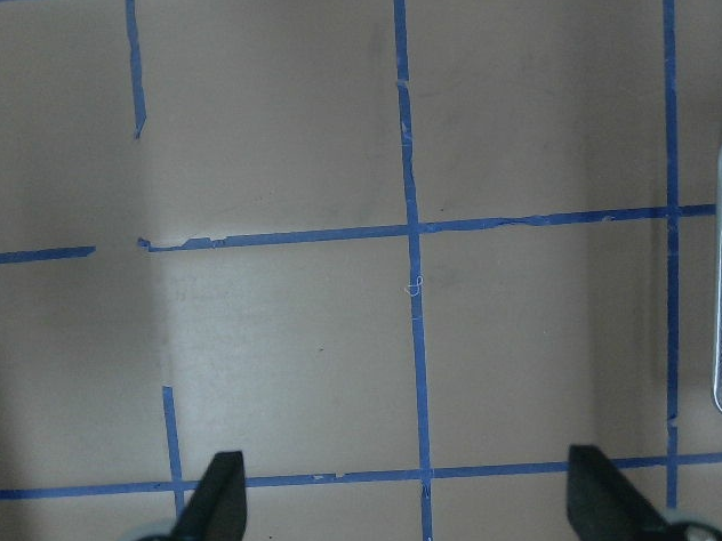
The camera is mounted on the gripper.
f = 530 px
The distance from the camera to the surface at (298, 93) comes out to 19 inches.
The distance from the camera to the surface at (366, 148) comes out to 19 inches.
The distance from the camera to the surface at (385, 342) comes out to 20 inches.
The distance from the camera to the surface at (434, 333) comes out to 20 inches.
